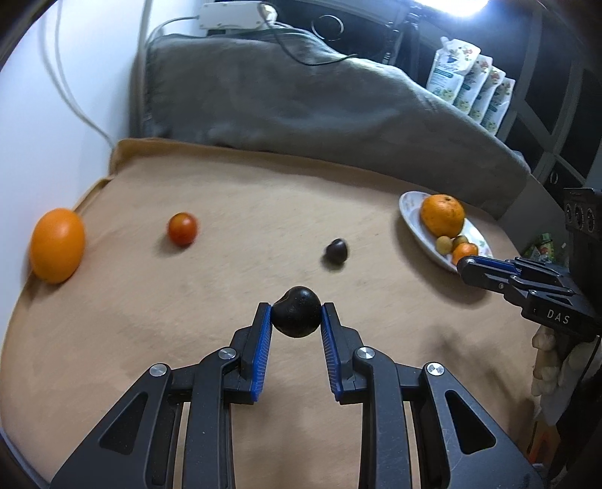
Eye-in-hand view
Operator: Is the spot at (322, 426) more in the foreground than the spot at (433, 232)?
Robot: Yes.
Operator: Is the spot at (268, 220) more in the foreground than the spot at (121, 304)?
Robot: No.
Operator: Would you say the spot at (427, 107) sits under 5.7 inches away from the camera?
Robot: No.
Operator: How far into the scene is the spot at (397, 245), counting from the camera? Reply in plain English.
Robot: The image puts the spot at (397, 245) at a depth of 10.7 inches.
